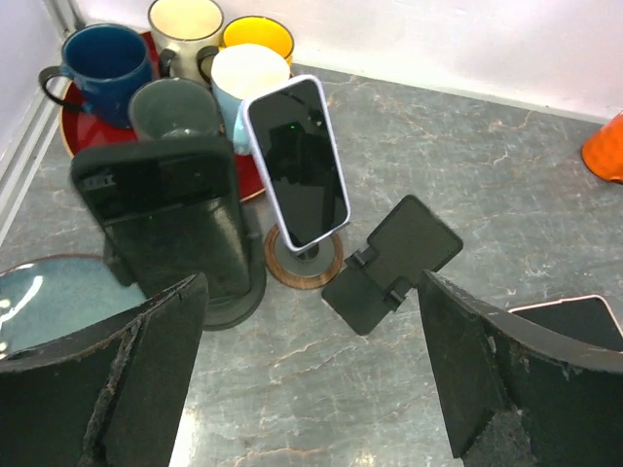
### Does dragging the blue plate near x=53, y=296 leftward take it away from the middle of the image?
Yes

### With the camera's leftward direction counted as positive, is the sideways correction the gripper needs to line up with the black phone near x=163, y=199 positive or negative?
Positive

